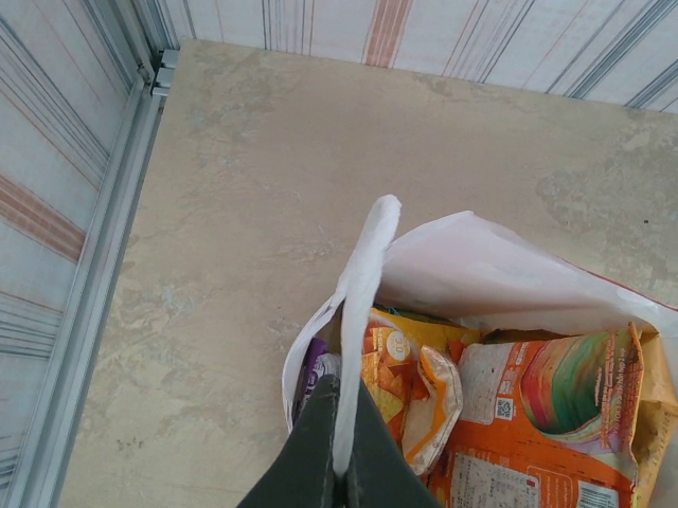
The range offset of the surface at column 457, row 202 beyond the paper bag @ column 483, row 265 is 261 millimeters.
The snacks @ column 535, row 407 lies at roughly 224 millimeters from the camera.
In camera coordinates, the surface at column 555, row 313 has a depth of 240 millimeters.
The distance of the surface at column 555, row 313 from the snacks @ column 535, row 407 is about 55 millimeters.
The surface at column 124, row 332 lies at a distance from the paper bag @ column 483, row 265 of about 339 millimeters.
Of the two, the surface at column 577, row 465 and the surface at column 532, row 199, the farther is the surface at column 532, row 199.
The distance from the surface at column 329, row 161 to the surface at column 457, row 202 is 154 millimeters.
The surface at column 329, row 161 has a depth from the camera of 475 millimeters.
